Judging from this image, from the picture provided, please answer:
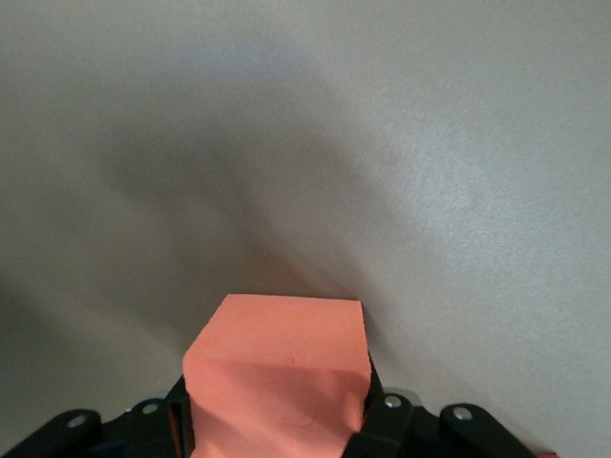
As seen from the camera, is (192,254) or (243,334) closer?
(243,334)

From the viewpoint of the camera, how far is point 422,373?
0.565ft

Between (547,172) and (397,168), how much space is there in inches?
2.39

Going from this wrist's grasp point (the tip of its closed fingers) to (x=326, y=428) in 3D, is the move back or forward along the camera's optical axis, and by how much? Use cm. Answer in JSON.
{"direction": "back", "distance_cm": 4.6}

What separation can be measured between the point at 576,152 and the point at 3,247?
0.872ft

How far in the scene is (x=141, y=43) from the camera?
0.16 meters

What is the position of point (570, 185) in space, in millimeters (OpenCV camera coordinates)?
(108, -19, 150)

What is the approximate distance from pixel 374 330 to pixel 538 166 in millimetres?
99

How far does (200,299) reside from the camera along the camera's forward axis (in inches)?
6.96

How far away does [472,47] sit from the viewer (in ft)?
0.47

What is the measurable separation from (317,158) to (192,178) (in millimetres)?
57

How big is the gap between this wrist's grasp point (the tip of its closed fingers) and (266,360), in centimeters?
5.0

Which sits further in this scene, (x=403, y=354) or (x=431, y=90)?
(x=403, y=354)

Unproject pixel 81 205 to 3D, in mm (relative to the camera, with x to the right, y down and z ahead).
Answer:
(-107, -12, 174)

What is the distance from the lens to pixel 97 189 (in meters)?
0.17

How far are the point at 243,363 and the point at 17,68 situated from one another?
0.17 meters

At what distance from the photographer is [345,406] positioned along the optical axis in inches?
4.55

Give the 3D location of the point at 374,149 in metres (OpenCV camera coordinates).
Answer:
(0.028, -0.034, 0.156)

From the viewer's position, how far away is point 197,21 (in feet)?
0.50

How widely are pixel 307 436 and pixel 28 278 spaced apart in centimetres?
16.1

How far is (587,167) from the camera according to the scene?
0.15m

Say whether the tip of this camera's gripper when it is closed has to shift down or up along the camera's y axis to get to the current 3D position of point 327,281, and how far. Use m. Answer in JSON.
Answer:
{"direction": "up", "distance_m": 0.037}

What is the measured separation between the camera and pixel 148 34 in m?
0.16

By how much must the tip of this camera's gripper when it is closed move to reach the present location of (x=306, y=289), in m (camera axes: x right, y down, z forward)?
(0.010, -0.033, 0.007)
